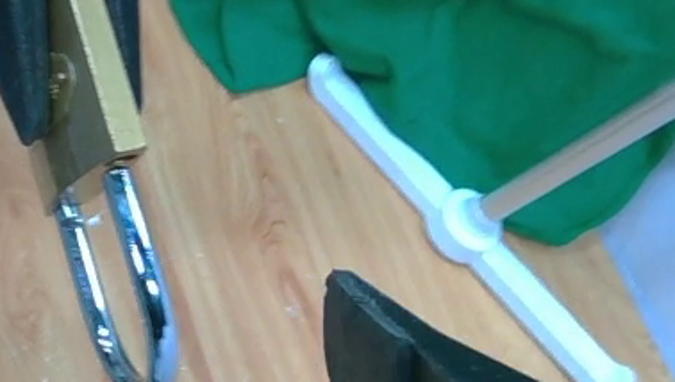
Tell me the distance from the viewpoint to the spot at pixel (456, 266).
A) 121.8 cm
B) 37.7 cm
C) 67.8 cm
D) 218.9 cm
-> C)
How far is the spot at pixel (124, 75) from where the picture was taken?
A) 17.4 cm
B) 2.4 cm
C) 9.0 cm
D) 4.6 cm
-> A)
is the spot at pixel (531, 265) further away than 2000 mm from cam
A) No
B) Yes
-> A)
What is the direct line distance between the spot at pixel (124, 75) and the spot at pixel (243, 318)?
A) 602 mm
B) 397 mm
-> B)
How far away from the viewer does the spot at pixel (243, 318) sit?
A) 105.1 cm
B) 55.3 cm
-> B)
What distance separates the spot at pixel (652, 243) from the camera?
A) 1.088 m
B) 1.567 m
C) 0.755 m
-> C)
